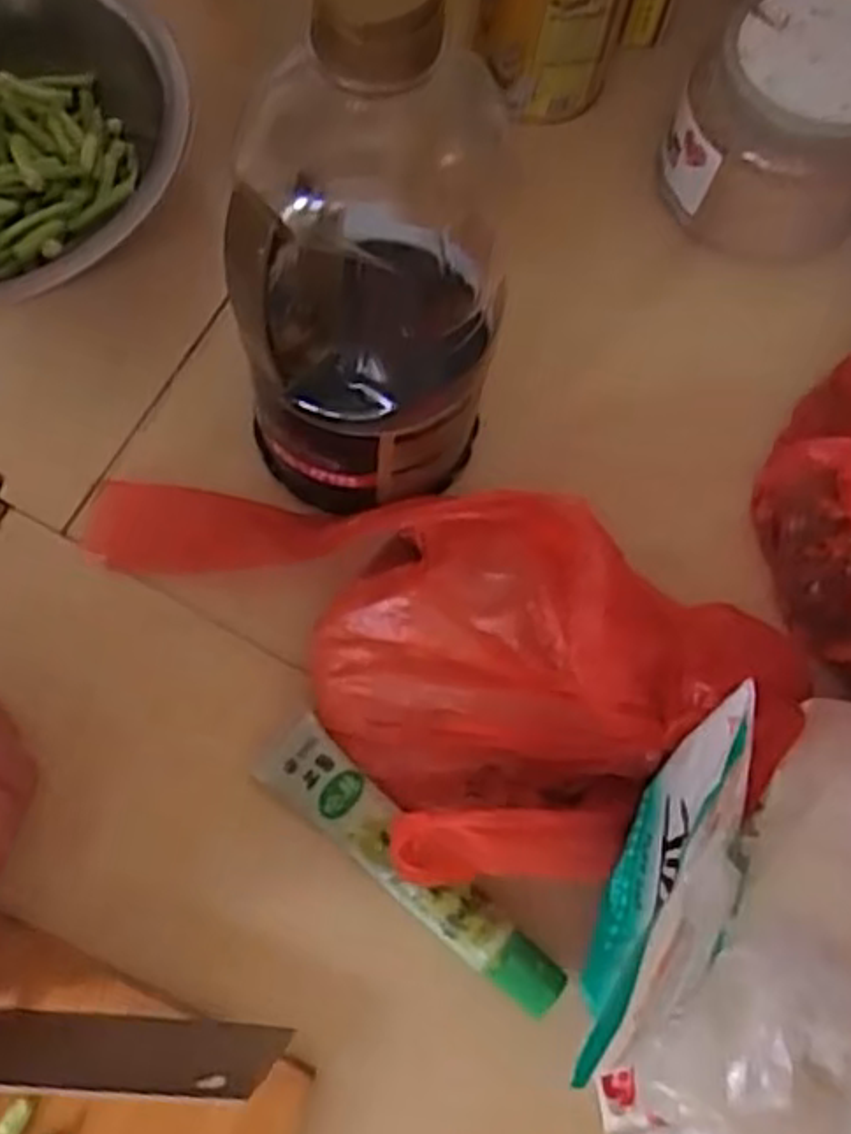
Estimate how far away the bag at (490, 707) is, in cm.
40.4
